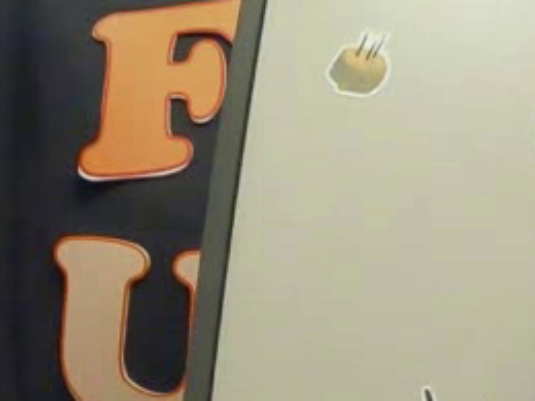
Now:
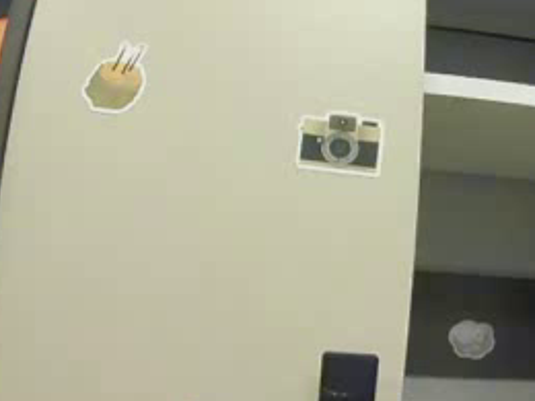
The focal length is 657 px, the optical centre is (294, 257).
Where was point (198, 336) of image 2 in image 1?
[444, 315]
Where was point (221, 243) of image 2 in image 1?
[468, 226]
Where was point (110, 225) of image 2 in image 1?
[359, 205]
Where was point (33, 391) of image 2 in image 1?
[269, 369]
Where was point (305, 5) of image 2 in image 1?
out of view
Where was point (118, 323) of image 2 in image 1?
[364, 302]
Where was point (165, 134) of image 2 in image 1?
[413, 120]
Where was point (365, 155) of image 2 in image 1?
out of view
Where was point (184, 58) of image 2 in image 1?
[426, 48]
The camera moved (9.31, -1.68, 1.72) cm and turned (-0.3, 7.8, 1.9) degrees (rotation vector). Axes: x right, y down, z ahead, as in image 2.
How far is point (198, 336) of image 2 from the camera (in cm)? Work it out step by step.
Match in image 1: (444, 315)
Lens distortion: too large to triangulate
Estimated depth ≈ 37.6 cm
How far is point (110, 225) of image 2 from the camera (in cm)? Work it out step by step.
Match in image 1: (359, 205)
Lens distortion: too large to triangulate
Estimated depth ≈ 37.9 cm
